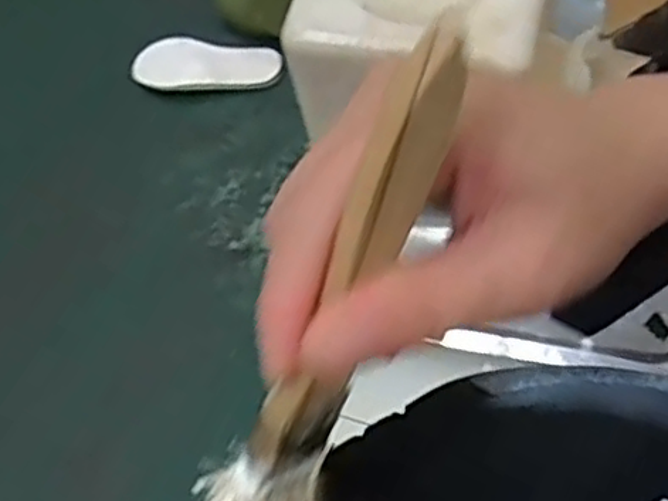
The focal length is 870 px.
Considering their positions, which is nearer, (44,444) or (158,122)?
(44,444)

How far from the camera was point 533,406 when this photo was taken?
247 mm

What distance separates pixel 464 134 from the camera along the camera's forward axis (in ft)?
0.591

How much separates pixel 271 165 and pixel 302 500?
20.33 inches

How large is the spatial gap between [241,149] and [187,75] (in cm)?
8.8

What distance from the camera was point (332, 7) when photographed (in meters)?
0.500

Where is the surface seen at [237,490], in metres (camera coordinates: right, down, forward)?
(-0.023, 0.059, 0.224)

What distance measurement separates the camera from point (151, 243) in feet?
2.418

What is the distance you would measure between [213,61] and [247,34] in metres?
0.045

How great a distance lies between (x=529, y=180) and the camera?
0.618ft

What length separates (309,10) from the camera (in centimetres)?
50.4

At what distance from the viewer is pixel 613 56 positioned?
0.579 m

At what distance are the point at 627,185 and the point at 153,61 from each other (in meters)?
0.655

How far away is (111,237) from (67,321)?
7.7 cm

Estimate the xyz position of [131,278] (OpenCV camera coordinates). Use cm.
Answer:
(-15.9, 2.2, 72.8)

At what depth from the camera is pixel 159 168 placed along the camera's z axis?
775 millimetres

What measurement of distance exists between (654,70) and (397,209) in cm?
11.6

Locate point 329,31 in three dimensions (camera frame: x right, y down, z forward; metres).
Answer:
(-0.001, -0.126, 0.496)

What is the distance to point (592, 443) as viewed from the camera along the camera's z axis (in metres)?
0.240
